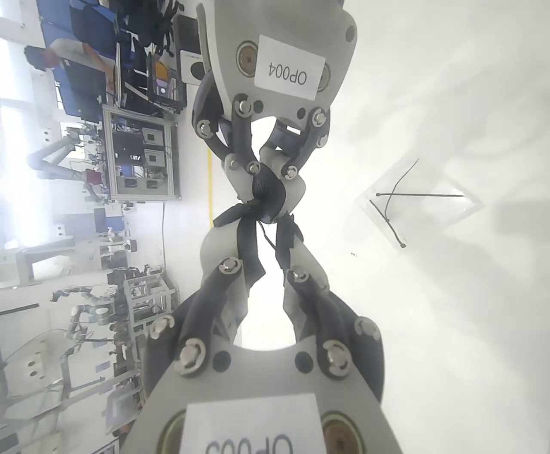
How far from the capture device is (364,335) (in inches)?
2.71

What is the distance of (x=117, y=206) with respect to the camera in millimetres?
4649

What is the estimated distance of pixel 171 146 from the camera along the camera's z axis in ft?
10.06

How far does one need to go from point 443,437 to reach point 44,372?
6600 millimetres

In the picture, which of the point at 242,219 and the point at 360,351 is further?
the point at 242,219

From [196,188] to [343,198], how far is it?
8.621ft

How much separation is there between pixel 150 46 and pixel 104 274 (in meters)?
4.95

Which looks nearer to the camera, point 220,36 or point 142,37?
point 220,36

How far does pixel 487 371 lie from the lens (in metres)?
0.23

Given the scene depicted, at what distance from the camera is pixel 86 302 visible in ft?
13.84

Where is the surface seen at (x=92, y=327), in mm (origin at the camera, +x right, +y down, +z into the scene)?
(-3618, 2133, 4022)

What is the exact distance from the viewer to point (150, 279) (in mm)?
4298

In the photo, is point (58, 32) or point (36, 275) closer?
point (58, 32)

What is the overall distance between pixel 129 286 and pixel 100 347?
1.49m

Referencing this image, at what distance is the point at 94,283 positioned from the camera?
4.71m

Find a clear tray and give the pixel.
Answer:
(447,215)

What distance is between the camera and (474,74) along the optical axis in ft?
0.71

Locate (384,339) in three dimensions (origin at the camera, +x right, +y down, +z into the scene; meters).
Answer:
(0.196, 0.186, 0.314)
